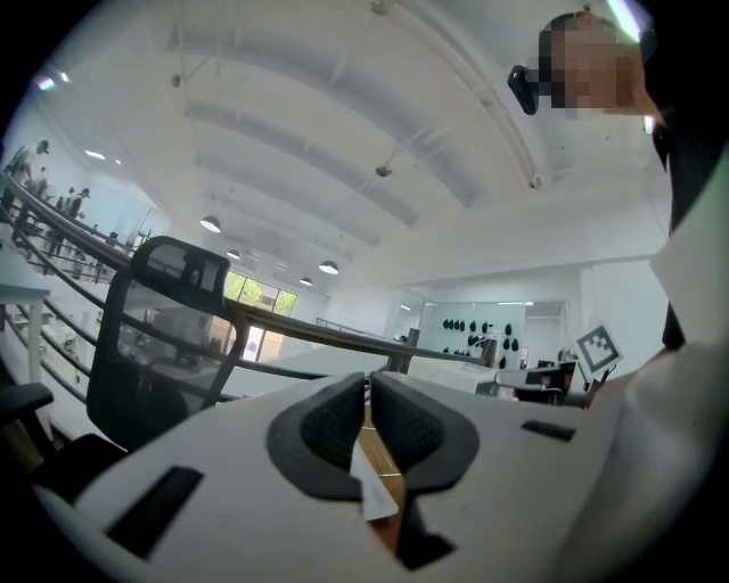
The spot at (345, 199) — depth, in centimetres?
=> 358.1 centimetres
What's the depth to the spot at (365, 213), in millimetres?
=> 3874 millimetres
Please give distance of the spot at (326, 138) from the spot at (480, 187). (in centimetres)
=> 264.0 centimetres
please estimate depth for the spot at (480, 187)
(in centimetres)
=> 228.7 centimetres
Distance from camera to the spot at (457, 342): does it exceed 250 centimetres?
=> Yes
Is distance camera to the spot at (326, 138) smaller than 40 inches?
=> No
